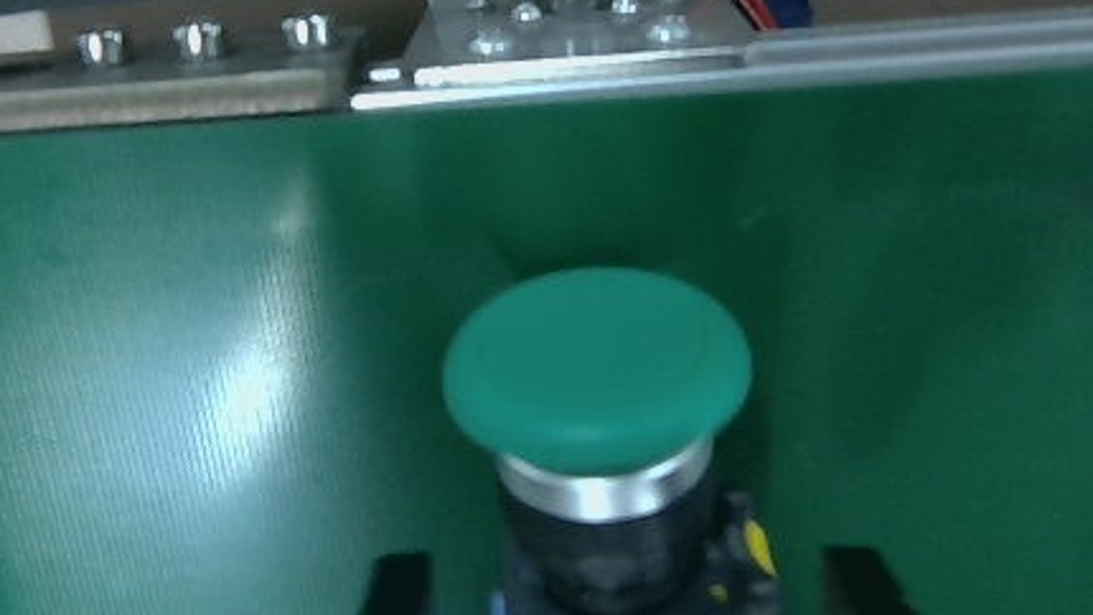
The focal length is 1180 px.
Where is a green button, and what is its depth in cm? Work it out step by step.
Pixel: (588, 372)
Endpoints: (446, 371), (748, 371)
Apparent size = 748 - 446 = 302 px
Physical size ≈ 3.8 cm
Depth = focal length × physical size / apparent size = 1180 × 3.8 / 302 = 14.8 cm
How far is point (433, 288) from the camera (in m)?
0.165
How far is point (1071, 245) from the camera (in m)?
0.162
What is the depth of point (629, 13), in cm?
17.8
